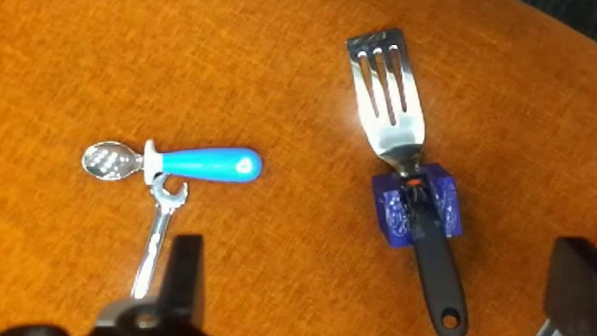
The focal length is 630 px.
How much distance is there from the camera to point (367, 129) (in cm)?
47.9

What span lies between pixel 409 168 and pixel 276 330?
0.519 ft

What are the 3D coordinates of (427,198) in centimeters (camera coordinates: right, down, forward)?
(8.8, 2.1, 44.2)

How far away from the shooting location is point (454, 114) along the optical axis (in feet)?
1.611

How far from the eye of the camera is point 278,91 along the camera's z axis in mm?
484

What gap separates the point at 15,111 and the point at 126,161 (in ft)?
0.321

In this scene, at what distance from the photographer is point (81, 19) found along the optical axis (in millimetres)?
481

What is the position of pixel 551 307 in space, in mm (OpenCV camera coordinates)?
(64, 35, 164)

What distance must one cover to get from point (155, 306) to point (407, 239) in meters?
0.344

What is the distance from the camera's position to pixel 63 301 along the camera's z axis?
483 millimetres

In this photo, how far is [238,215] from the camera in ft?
1.581

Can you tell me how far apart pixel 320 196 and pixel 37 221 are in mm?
220

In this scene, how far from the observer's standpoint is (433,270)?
426mm

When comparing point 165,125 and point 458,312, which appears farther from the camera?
point 165,125

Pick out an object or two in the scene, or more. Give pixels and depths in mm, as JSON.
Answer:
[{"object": "wrench", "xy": [155, 239], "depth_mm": 479}]

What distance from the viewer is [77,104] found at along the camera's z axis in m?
0.480
